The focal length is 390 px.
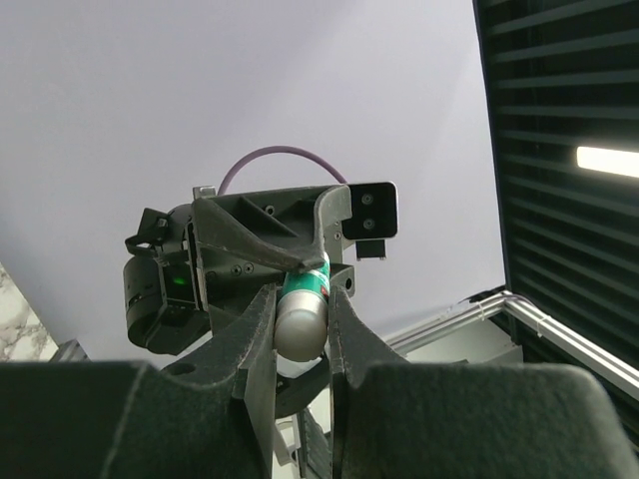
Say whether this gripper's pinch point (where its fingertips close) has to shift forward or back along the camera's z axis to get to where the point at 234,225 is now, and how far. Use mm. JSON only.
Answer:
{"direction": "forward", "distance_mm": 20}

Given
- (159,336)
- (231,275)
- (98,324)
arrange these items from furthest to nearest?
(98,324) → (159,336) → (231,275)

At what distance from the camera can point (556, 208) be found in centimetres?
237.7

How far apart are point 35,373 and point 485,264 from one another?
98.6 centimetres

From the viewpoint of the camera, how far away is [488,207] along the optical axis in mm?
873

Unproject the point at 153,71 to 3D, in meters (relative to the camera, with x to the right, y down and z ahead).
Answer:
(-0.282, -0.288, 0.645)

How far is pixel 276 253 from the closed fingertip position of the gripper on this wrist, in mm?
19

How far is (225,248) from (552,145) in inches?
99.79

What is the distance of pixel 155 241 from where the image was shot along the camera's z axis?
1.000ft

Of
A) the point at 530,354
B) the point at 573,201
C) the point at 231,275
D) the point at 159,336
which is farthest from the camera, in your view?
the point at 530,354

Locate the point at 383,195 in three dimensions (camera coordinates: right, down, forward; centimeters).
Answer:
(4.4, -3.6, 28.5)

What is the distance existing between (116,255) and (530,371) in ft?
2.661

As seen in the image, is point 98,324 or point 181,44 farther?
point 98,324

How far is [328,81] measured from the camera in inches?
27.90

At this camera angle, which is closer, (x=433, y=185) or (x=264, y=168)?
(x=264, y=168)

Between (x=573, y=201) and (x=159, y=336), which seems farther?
(x=573, y=201)

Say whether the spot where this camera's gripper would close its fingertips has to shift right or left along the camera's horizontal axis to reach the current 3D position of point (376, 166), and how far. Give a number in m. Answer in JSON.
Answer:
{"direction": "right", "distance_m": 0.115}

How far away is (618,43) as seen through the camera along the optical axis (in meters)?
1.656

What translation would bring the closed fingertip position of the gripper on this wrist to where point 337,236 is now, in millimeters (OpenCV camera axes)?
(17, -25, 119)

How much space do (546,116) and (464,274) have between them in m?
1.749

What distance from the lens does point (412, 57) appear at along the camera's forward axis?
0.724 meters

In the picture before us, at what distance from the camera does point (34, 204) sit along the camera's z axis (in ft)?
2.198

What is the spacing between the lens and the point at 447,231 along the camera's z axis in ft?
2.862

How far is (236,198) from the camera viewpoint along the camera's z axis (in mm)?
203

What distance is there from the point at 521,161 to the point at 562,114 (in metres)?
0.444

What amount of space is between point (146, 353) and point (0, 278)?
0.292m

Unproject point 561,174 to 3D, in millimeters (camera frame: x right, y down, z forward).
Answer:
(1392, -410, 2262)
